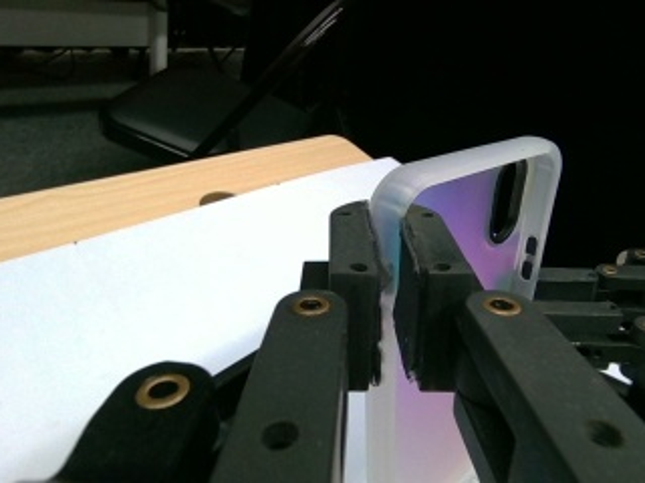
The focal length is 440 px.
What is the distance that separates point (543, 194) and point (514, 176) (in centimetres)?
1.4

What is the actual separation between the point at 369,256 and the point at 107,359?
0.26 meters

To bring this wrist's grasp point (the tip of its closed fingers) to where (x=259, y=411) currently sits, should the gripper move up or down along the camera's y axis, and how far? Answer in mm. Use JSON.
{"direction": "down", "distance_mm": 19}

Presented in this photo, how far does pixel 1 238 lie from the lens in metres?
0.37

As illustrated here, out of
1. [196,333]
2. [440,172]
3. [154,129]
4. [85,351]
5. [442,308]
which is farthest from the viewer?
[154,129]

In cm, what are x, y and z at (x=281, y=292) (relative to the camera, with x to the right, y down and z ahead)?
(-3.4, 4.3, 36.8)

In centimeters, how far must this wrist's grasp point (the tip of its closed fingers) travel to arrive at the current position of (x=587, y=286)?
10.0

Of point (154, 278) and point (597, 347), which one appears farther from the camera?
point (154, 278)

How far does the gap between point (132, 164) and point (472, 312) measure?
1.60m

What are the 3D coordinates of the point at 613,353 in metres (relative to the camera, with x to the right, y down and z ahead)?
(0.093, 0.036, 0.132)

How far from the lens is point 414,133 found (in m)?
1.31

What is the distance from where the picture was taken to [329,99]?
145.4cm

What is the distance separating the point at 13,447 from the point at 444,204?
26.2 centimetres

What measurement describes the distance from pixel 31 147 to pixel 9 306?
1378 mm

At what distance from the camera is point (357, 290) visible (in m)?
0.08

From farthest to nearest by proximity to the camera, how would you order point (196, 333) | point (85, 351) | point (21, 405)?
1. point (196, 333)
2. point (85, 351)
3. point (21, 405)

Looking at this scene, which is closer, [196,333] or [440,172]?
[440,172]

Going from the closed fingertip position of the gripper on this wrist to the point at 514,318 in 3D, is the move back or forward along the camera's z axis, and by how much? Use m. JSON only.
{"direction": "back", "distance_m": 0.043}

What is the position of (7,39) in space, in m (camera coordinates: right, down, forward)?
(-0.944, -0.609, 1.378)

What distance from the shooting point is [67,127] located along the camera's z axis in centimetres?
156.0

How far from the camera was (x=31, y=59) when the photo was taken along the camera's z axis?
1830 millimetres

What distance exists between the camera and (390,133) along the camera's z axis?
1388 mm

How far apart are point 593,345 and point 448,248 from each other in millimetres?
83

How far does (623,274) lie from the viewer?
0.16m

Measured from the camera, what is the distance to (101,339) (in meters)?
0.30

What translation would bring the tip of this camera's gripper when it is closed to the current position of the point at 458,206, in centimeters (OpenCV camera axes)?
(2.6, -1.3, 2.6)
